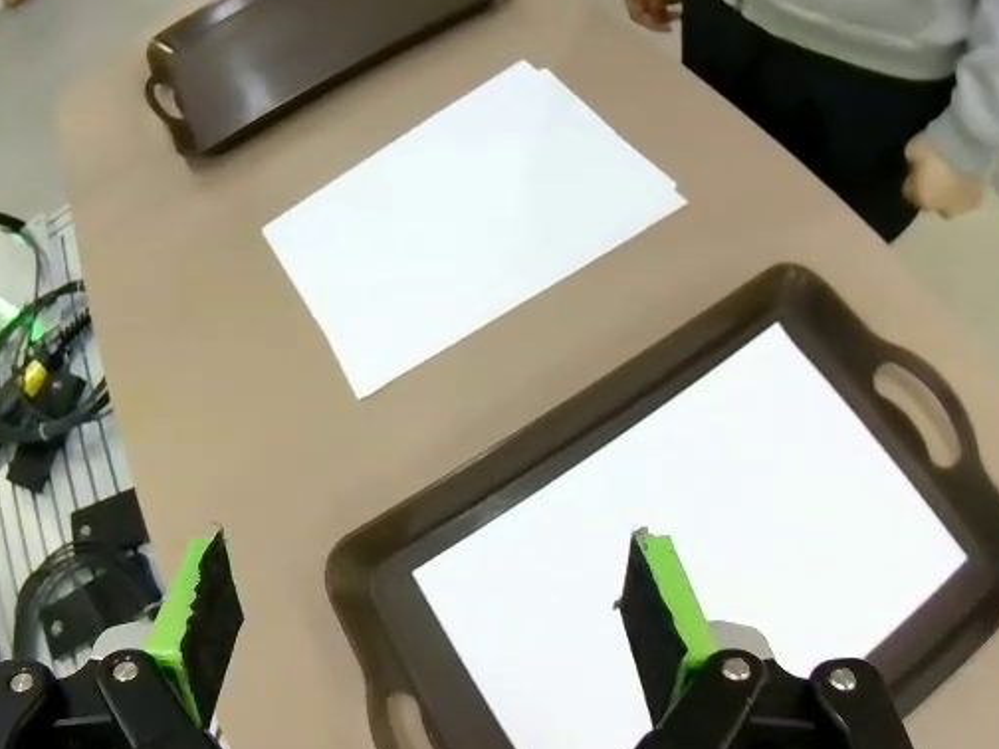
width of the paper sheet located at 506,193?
Around 29.5 cm.
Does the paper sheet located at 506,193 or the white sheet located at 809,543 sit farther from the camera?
The paper sheet.
